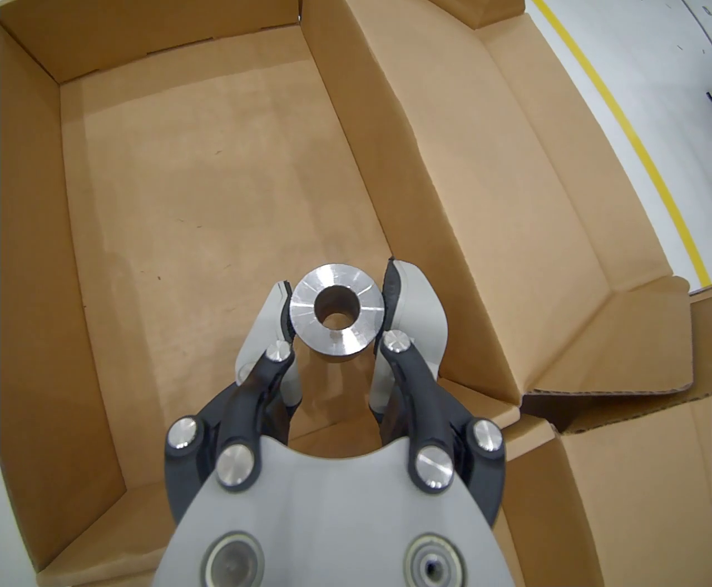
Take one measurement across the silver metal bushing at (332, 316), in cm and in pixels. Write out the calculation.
Physical size ≈ 3.8 cm
Edge pixels: (309, 346), (366, 273)
Apparent size = √((366 − 309)² + (346 − 273)²) = 93 px
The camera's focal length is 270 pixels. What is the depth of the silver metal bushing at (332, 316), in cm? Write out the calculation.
Distance = focal length × physical size / apparent size = 270 × 3.8 / 93 = 11.0 cm
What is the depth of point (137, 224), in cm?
17.4
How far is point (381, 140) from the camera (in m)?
0.154
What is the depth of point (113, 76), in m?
0.191
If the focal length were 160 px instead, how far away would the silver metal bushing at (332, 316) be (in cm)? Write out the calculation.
Distance = focal length × physical size / apparent size = 160 × 3.8 / 93 = 6.5 cm
